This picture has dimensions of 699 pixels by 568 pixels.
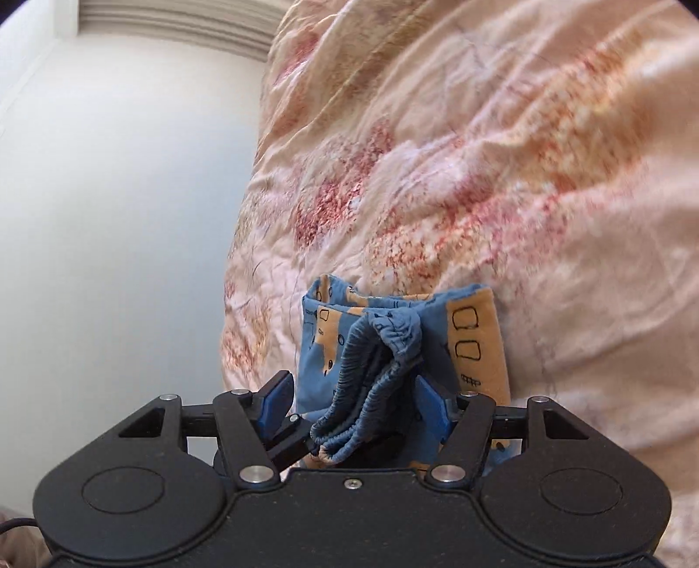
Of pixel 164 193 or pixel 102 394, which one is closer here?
pixel 102 394

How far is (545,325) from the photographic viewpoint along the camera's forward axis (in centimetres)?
14.2

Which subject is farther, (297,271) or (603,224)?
(297,271)

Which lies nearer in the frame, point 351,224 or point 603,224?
point 603,224

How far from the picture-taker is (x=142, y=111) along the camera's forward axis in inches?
58.13

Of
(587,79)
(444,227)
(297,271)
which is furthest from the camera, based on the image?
(297,271)

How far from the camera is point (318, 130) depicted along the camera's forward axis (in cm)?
49.2

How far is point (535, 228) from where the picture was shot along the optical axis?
153mm

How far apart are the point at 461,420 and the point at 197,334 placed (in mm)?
1614

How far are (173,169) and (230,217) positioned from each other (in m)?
0.467

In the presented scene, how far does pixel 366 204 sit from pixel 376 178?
0.103ft

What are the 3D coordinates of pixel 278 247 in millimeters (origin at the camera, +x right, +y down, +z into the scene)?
(-136, -100, 577)

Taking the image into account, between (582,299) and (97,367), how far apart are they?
5.586ft

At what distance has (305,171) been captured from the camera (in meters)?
0.516

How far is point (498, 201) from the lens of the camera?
0.598 feet

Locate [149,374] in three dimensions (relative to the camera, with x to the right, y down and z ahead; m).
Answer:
(-0.962, 0.340, 1.294)

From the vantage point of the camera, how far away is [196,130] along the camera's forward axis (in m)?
1.662

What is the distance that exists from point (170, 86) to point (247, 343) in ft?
6.869

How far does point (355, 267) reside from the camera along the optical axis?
33.9cm

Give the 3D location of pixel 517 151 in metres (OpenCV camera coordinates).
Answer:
(0.100, -0.093, 0.167)

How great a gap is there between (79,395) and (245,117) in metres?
1.921

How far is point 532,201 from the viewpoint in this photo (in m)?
0.159

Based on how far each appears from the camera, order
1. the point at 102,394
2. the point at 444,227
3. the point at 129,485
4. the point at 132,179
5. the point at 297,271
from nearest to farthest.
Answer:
1. the point at 129,485
2. the point at 444,227
3. the point at 297,271
4. the point at 102,394
5. the point at 132,179
